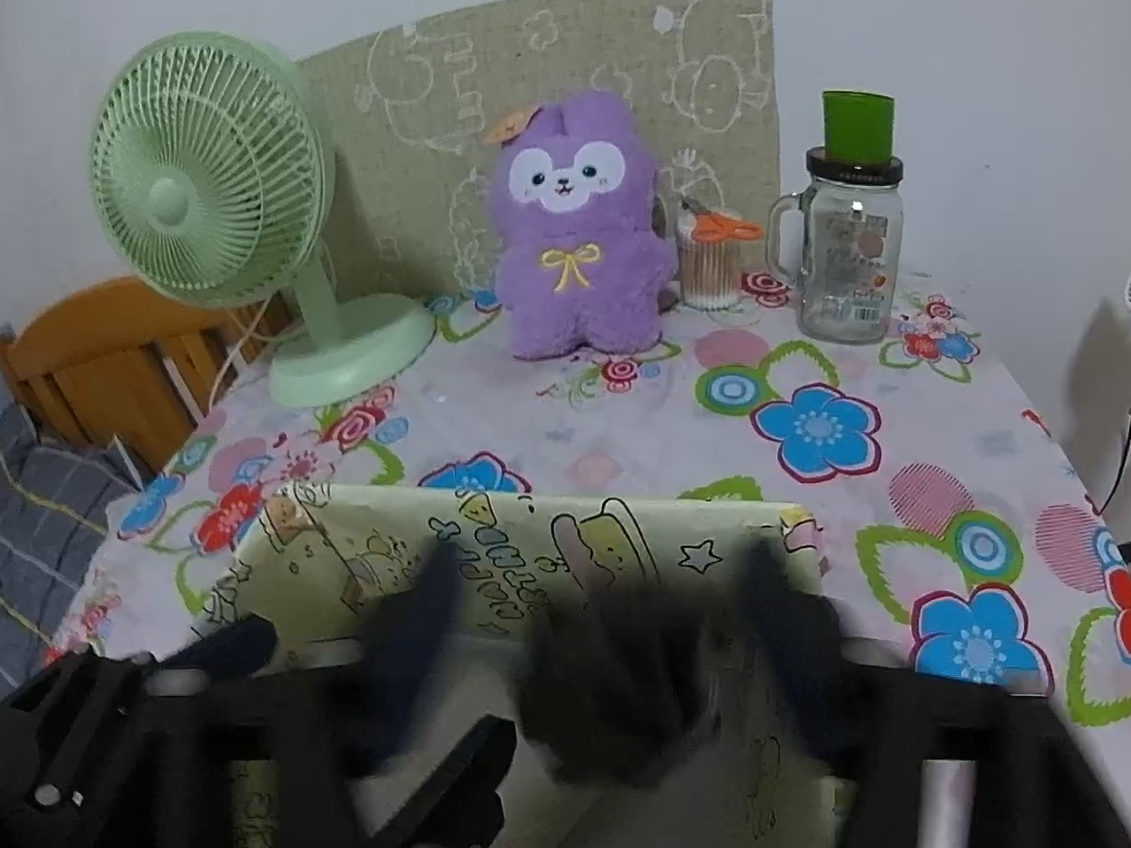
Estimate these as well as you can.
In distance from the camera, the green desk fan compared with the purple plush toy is closer.
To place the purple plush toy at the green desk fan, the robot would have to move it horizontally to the left in the image.
